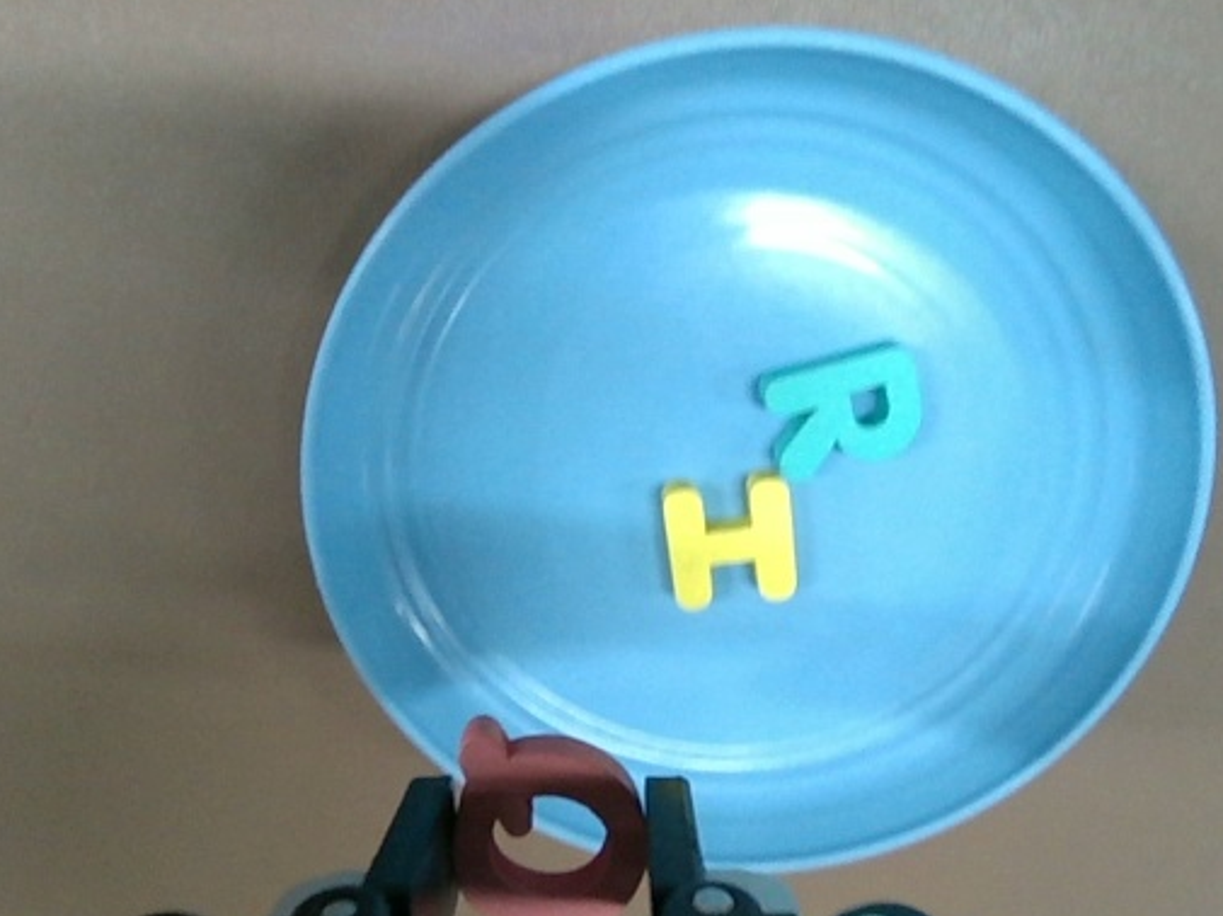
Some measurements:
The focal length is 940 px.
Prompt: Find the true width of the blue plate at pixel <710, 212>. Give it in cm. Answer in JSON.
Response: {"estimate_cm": 19.2}

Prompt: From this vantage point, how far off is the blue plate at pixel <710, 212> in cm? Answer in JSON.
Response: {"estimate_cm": 19.8}

